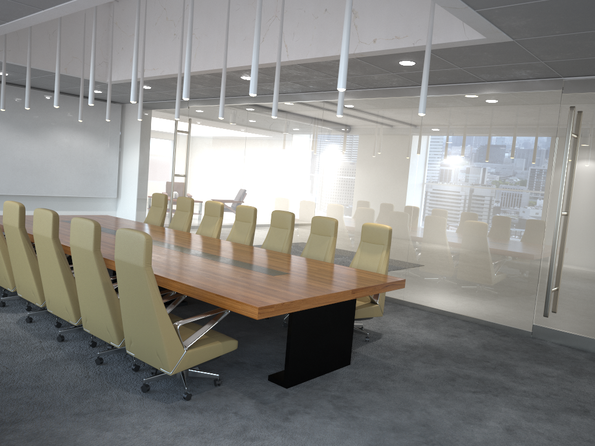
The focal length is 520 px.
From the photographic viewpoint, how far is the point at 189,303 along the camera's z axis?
7376 mm

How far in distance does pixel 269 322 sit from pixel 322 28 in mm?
3872

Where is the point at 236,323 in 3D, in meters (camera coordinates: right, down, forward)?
(-0.79, 1.28, 6.60)

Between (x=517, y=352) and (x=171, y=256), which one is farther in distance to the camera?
(x=517, y=352)

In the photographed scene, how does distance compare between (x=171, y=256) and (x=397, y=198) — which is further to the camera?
(x=397, y=198)

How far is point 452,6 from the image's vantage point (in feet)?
14.5

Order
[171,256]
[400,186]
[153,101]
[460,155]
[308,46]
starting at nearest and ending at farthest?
1. [171,256]
2. [308,46]
3. [460,155]
4. [400,186]
5. [153,101]

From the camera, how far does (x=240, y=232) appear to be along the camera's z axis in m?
8.21

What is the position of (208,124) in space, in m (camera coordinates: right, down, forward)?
(-2.00, -2.20, 11.53)

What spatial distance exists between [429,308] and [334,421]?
431cm

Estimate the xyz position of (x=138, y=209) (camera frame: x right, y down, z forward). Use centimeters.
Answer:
(-416, -34, 1344)

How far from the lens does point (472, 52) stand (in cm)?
589

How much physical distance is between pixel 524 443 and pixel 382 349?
215cm

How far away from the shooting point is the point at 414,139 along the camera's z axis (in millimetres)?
8205

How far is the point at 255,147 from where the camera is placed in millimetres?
10541

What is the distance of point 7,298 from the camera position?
21.3 feet

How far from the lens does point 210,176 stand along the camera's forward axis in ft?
37.8

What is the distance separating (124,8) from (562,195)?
27.0 ft

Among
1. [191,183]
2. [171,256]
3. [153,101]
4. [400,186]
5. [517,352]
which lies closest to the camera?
[171,256]

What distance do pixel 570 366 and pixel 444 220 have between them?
271 cm

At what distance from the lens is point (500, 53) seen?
5.82 metres

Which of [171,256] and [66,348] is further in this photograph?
[171,256]

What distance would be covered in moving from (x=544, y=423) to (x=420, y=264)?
12.8ft
